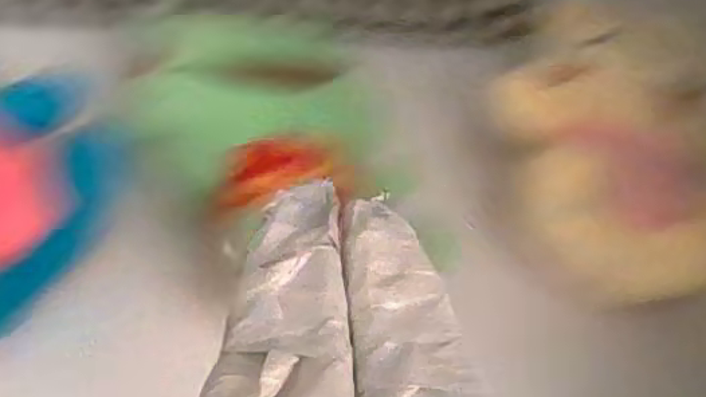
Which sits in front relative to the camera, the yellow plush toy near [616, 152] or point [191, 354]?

Point [191, 354].

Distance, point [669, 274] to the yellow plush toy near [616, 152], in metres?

Approximately 0.065 m.

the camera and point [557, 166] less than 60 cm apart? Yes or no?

yes

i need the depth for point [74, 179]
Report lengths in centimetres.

I'd estimate 36.2 cm.

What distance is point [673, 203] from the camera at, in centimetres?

Approximately 44.1 cm.

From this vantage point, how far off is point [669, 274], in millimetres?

448 mm.

